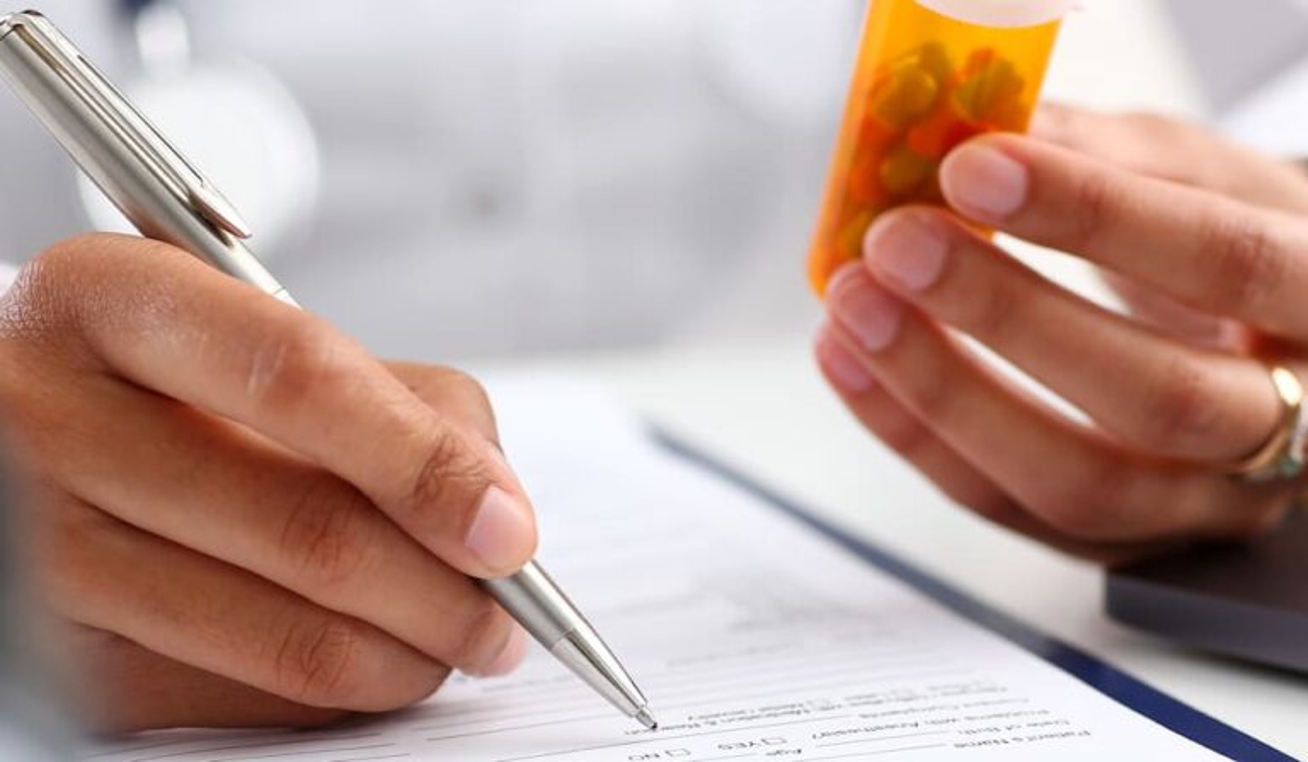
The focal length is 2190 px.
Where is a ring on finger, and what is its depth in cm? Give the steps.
Location: (1283, 438)
Edges: (1266, 483), (1298, 377)
Span in the image = sqrt((1298 - 1266)**2 + (483 - 377)**2) = 111 px
Real span ~ 1.8 cm
Depth = focal length * real span / span in the image = 2190 * 1.8 / 111 = 35.5 cm
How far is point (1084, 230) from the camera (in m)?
0.33
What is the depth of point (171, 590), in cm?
28.4
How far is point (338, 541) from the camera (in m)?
0.28
